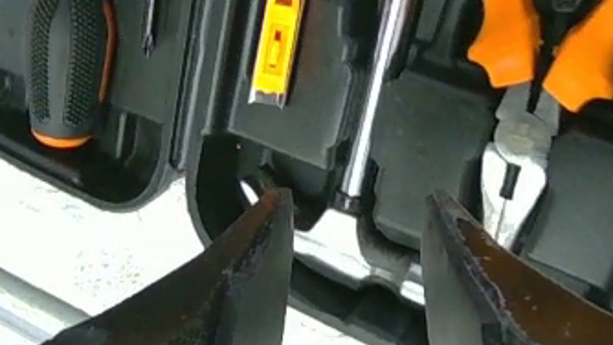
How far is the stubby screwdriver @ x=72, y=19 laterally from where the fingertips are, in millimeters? left: 99 mm
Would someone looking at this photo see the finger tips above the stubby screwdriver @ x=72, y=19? nope
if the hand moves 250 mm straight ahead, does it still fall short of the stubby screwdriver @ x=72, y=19 nope
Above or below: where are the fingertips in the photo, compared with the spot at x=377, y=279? above
